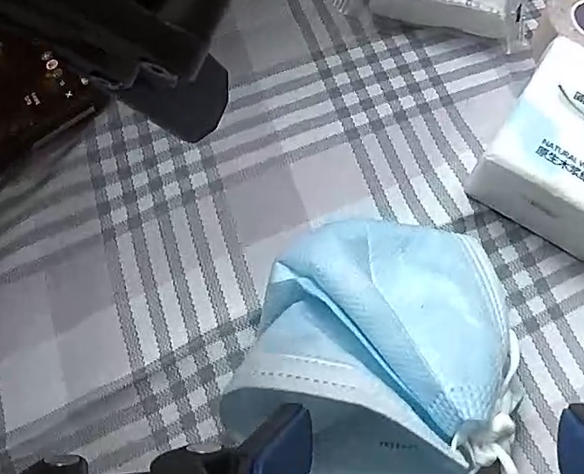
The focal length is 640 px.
The camera sees the point at (x=239, y=351) at a depth of 20.1 centimetres.
Measured point to point, the point at (x=146, y=464) and the point at (x=512, y=164) are 14.9 centimetres apart.
The point at (x=128, y=146) sits 24.1 centimetres from the camera.
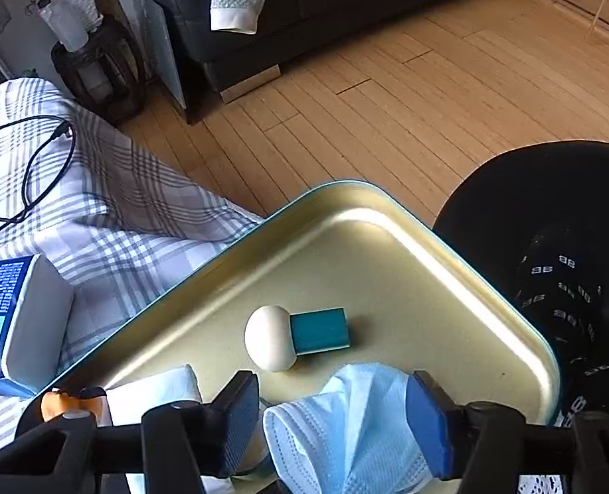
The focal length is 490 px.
The camera sees the point at (x=28, y=410) at a depth of 28.2 centimetres.
Measured point to point, the point at (x=551, y=445) and the point at (x=278, y=97) are 110.2 centimetres apart.
The point at (x=330, y=209) sits 33.0 centimetres from the camera.
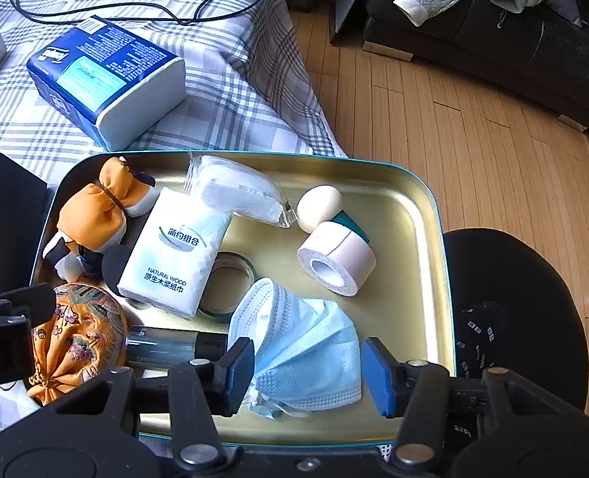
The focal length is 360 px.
The camera sees the point at (x=334, y=45) at a depth of 98.8 centimetres.
Measured point to point, the point at (x=578, y=367) and the point at (x=288, y=180) are 47.6 centimetres apart.
The point at (x=431, y=171) sits 84.4 centimetres from the camera.
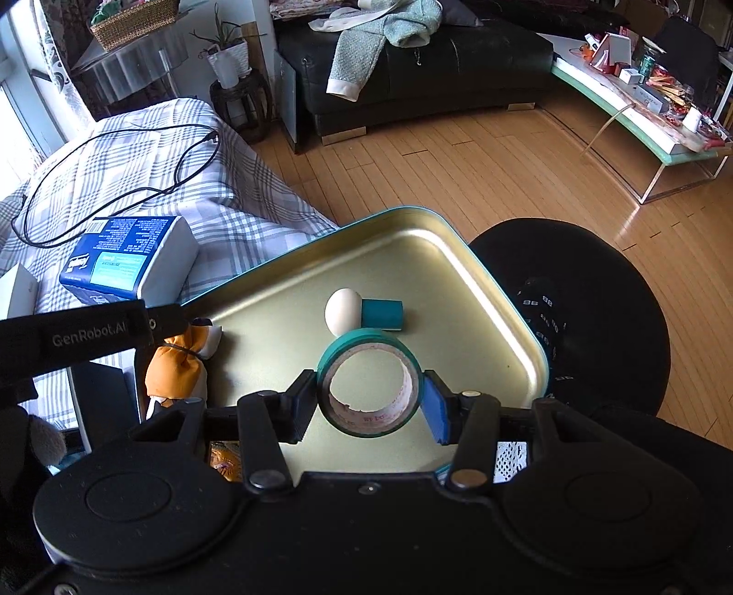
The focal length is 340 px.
The camera sees the point at (x=399, y=253) at a depth of 30.6 centimetres.
Measured point to point, the point at (x=287, y=116) and the point at (x=252, y=354) are 100.1 centimetres apart.
The point at (x=287, y=116) sits 100.7 centimetres from the camera.
